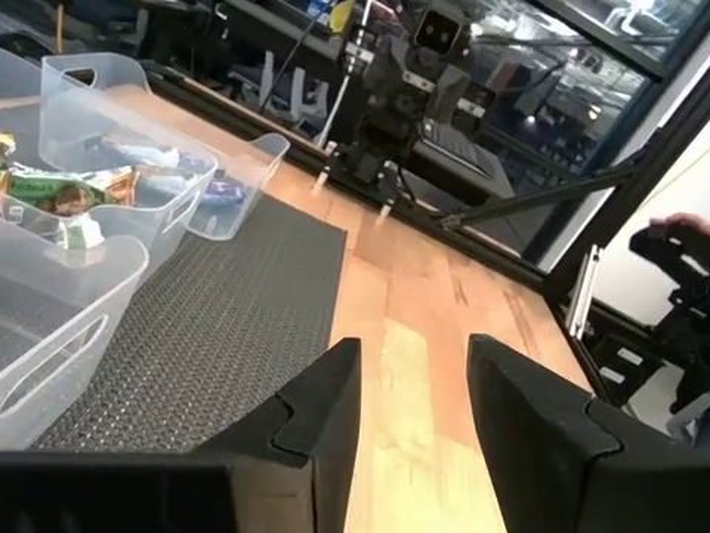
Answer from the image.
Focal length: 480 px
### Estimate the distance from the camera to pixel (650,194).
Its depth is about 0.706m.

### What's the spatial distance between pixel (471,86) and pixel (181,378)?
Approximately 0.442m.

### distance from pixel (650,194) to pixel (283,350)?
Best guess: 0.627m.

### Camera-wise, pixel (126,42) or pixel (181,378), which is closer?
Pixel (181,378) is nearer.

### Tell me how far into the scene pixel (471,86) sits, measured from the camera.
0.544m from the camera.

